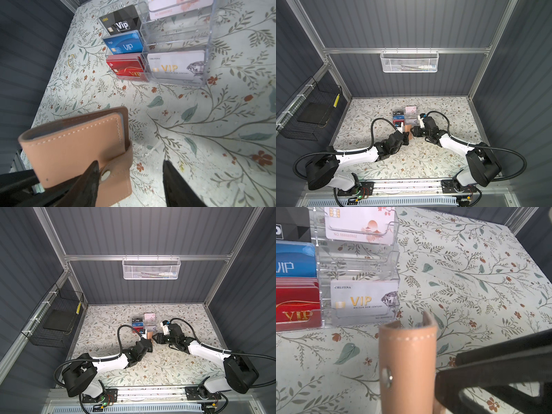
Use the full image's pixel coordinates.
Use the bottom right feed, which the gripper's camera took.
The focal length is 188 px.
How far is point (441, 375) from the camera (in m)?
0.107
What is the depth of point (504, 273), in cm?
46.1
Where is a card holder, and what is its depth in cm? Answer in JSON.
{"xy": [407, 387], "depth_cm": 6.2}
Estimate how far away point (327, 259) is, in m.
0.228
